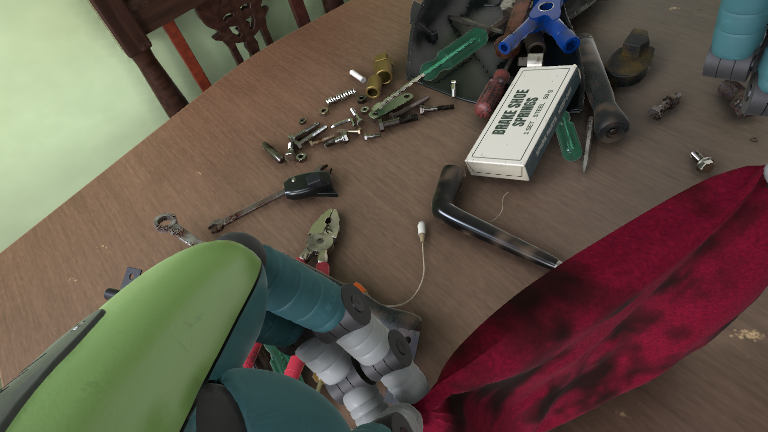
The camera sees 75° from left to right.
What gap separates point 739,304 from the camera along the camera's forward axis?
0.276 meters

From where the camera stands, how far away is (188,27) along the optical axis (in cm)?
86.9

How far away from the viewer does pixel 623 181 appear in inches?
20.72

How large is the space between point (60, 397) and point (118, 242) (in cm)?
62.9

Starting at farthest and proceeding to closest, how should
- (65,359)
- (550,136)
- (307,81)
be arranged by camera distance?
(307,81) → (550,136) → (65,359)

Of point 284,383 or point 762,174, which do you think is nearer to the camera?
point 284,383

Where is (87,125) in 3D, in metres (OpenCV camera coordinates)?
(-0.498, -0.152, 0.848)

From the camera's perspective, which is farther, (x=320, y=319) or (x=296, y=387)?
(x=320, y=319)

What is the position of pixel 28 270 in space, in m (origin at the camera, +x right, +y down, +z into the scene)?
(-0.452, 0.069, 0.641)

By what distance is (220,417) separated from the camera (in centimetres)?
8.9

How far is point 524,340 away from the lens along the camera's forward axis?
187 millimetres

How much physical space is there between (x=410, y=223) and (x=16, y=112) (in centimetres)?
65.4

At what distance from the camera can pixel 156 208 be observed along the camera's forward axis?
0.663m

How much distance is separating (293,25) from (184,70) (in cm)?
23.0

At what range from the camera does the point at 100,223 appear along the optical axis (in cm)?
66.9

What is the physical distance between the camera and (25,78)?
0.759 meters

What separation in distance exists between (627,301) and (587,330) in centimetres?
2.0

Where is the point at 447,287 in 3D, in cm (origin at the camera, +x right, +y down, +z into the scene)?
(6.2, 7.0, 49.3)

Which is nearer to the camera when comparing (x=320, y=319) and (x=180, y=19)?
(x=320, y=319)

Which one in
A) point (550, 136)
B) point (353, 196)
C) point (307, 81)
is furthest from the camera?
point (307, 81)

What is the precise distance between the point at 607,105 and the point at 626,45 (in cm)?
11.5

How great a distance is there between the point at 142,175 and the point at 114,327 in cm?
69.0

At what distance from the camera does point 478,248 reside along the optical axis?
1.684 ft
